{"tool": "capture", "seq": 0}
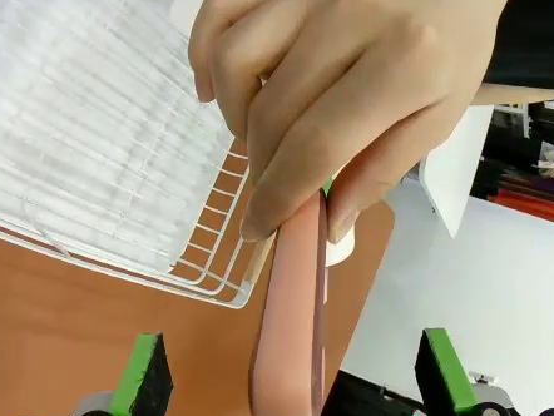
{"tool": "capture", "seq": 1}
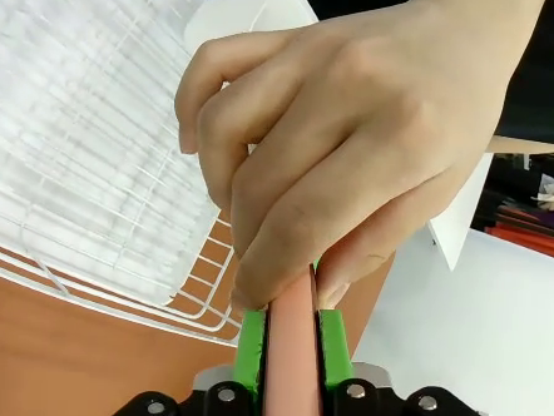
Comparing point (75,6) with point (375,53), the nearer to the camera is point (375,53).
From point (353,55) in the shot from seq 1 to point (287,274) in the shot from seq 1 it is 7.5 cm.
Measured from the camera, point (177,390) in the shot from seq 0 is 61.2 cm away.
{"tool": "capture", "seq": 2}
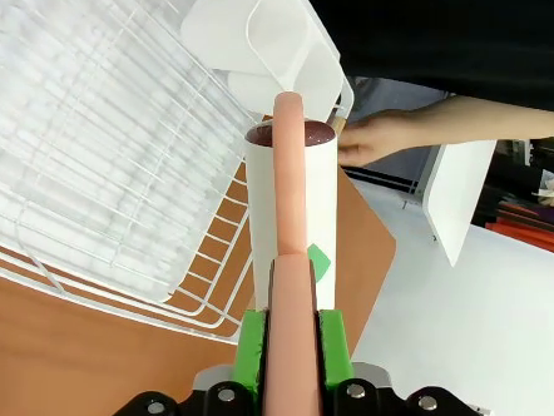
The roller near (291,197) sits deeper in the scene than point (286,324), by 2.9 cm.
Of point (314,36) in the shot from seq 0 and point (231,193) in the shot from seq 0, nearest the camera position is point (314,36) in the shot from seq 0.
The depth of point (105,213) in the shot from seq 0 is 46.2 cm.
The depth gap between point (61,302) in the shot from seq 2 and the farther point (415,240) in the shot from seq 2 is 127.7 cm.
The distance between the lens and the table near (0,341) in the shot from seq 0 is 38.4 cm.
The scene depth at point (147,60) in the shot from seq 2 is 42.9 cm.
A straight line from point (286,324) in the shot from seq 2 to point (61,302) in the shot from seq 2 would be 36.1 cm long.
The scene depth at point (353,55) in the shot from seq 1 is 14.2 cm.
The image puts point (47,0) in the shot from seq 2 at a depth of 32.8 cm.
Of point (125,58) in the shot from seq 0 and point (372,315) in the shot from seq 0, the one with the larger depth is point (372,315) in the shot from seq 0.
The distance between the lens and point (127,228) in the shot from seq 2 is 45.8 cm.
